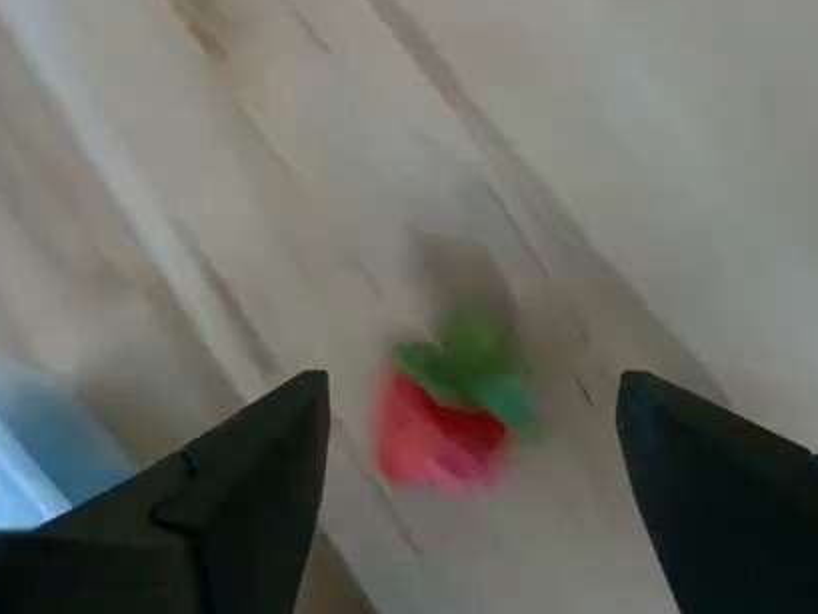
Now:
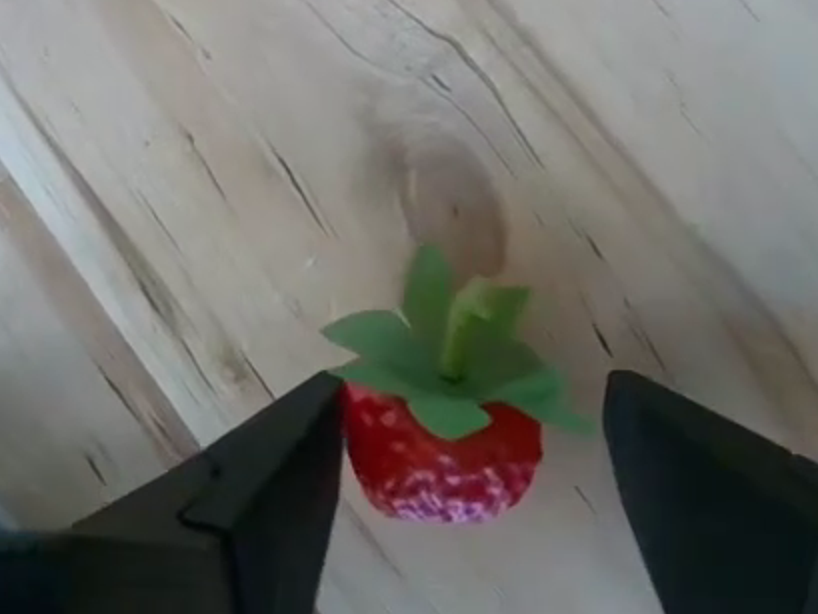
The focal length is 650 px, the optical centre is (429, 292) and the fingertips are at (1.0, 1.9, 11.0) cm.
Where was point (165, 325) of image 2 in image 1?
[255, 363]
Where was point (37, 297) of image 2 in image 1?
[169, 346]
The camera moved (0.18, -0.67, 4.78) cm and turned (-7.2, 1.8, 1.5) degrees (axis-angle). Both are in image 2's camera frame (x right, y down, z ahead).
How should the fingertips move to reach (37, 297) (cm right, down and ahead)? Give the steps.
Match in image 1: (169, 346)
Lens distortion: small
With the camera's turn undone = (169, 346) rotated by (7.2, -1.8, -1.5) degrees = (146, 271)
Parallax in x = 146 − 37 = 109 px
Pixels from centre = 146 − 429 = -283 px
Depth = (focal length × move right − pixels from centre × move ahead) ÷ parallax = (650 × 0.18 − (-283) × 4.78) ÷ 109 = (117 − (-1352.74)) ÷ 109 = 1469.74 ÷ 109 = 13.5 cm
Right of the camera = (x − centre x) × depth ÷ focal length = (37 − 429) × 13.5 ÷ 650 = -8.1 cm
Down from the camera = (y − centre y) × depth ÷ focal length = (297 − 292) × 13.5 ÷ 650 = 0.1 cm
Offset = (right, down, depth) − fingertips = (-8.1, 0.1, 13.5) − (1.0, 1.9, 11.0) = (-9.1, -1.8, 2.5) cm
Between the fingers? no
